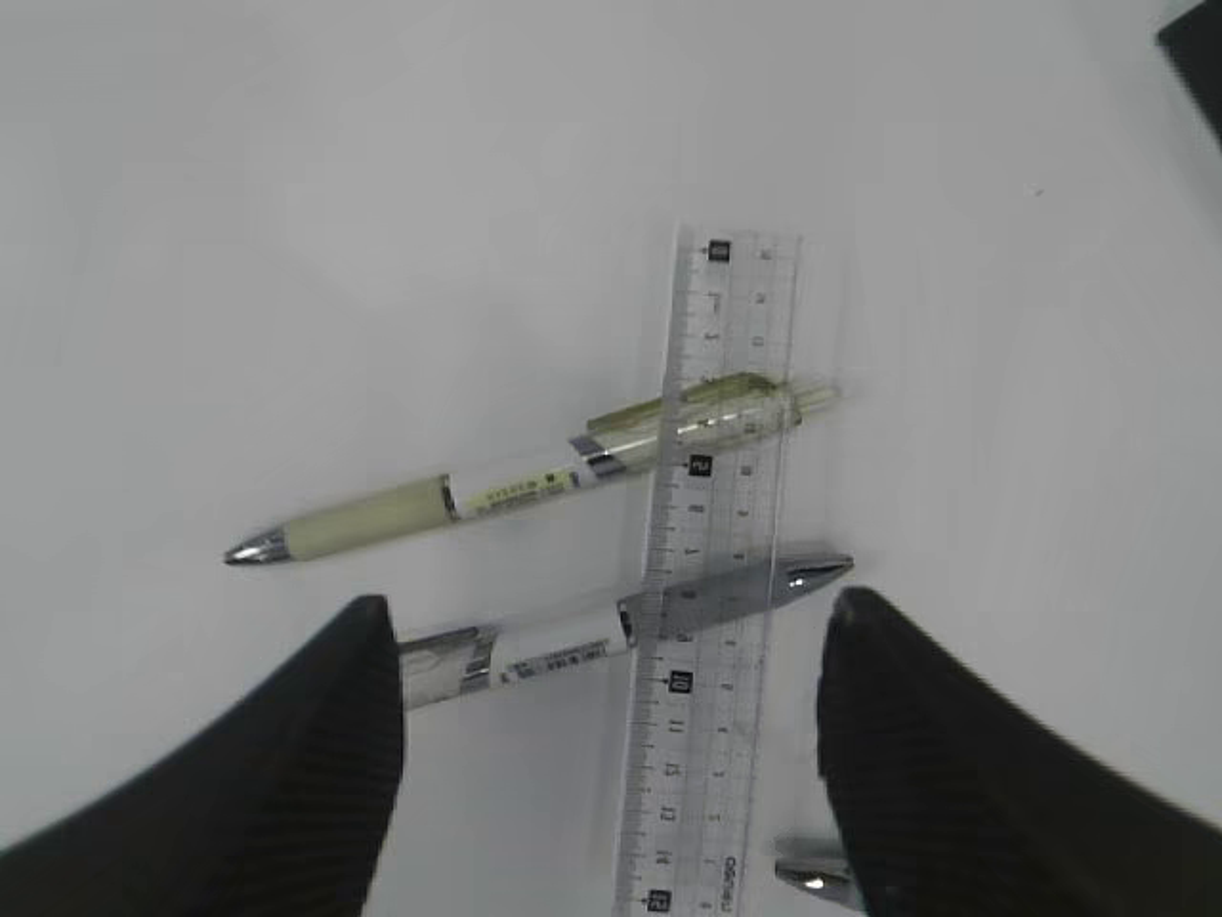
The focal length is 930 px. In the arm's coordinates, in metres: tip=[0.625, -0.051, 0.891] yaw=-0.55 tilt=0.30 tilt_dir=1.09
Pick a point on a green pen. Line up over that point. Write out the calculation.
Green pen: at (526, 478)
Going straight down, the gripper lands at: (607, 476)
Error right in the picture: about -0.019 m
Error up in the picture: about 0.000 m
Picture right, in the arm's axes = (cos(yaw), sin(yaw)) = (cos(-0.55), sin(-0.55)) = (0.853, -0.523)
Picture up, in the arm's axes = (-sin(yaw), cos(yaw)) = (0.523, 0.853)
Move = error right * picture right + error up * picture up = -0.019 * (0.853, -0.523) + 0.000 * (0.523, 0.853) = (-0.016, 0.010) m
Goal = tip + move = (0.625, -0.051) + (-0.016, 0.010) = (0.609, -0.041) m
Distance to move = sqrt((-0.016)^2 + 0.010^2) = 0.019 m
Lined up before the move (within 0.02 m)? 0.019 < 0.02, so yes
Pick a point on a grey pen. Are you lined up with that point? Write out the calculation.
Grey pen: at (631, 619)
Going straight down, the gripper lands at: (607, 476)
Error right in the picture: about 0.005 m
Error up in the picture: about -0.033 m
Picture right, in the arm's axes = (cos(yaw), sin(yaw)) = (cos(-0.55), sin(-0.55)) = (0.853, -0.523)
Picture up, in the arm's axes = (-sin(yaw), cos(yaw)) = (0.523, 0.853)
Move = error right * picture right + error up * picture up = 0.005 * (0.853, -0.523) + (-0.033) * (0.523, 0.853) = (-0.013, -0.031) m
Goal = tip + move = (0.625, -0.051) + (-0.013, -0.031) = (0.612, -0.082) m
Distance to move = sqrt((-0.013)^2 + (-0.031)^2) = 0.034 m
Lined up (within 0.02 m)? 0.034 >= 0.02, so no
